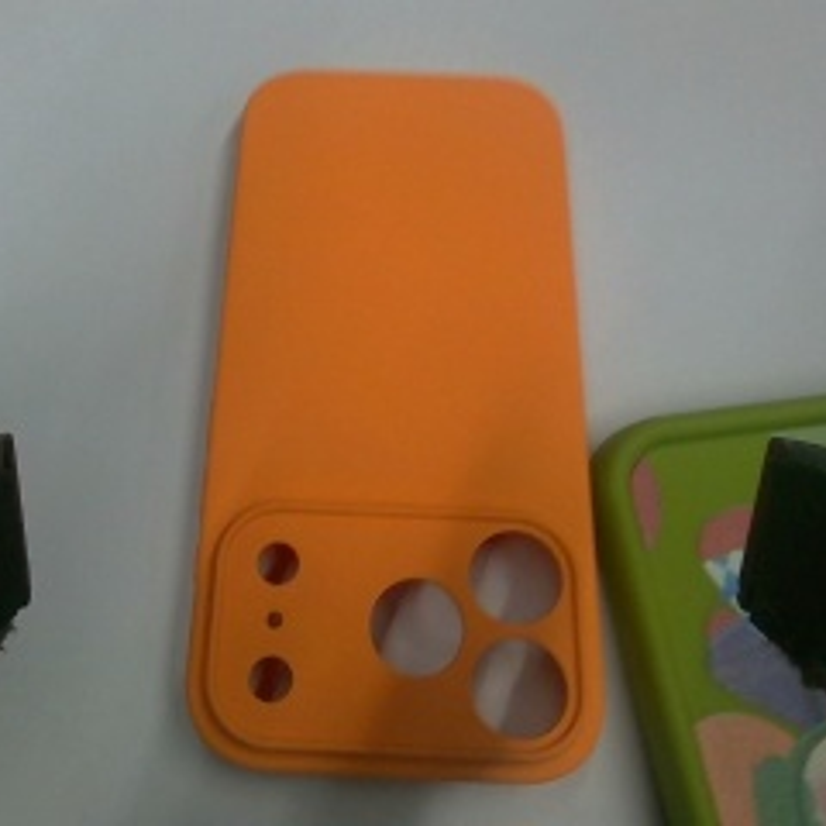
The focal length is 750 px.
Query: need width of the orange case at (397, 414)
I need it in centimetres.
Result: Approx. 7.3 centimetres.
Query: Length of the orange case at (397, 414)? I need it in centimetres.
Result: Approx. 15.0 centimetres.
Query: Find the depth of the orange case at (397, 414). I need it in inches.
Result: Approx. 5.8 inches.
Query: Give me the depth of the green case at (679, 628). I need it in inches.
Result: Approx. 5.3 inches.
